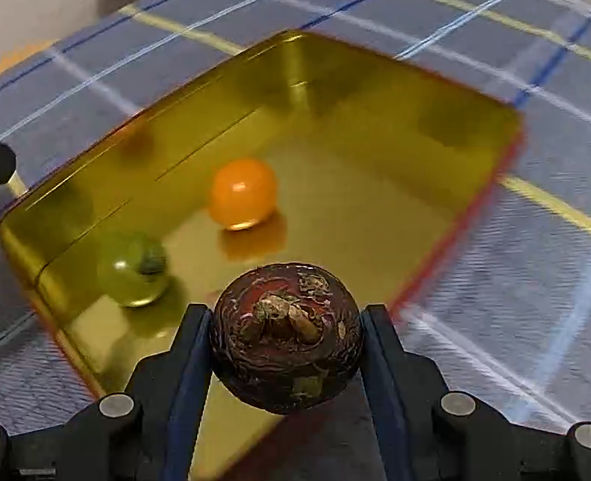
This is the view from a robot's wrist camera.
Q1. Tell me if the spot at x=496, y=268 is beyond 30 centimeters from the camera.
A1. no

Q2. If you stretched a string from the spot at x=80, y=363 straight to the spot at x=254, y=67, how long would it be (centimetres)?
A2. about 21.3 centimeters

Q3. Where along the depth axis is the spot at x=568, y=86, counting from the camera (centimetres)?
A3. about 30.5 centimeters

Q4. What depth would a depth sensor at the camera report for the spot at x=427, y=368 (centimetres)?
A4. about 9.3 centimeters

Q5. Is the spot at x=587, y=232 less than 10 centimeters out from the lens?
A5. no

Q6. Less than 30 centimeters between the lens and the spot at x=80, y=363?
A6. yes

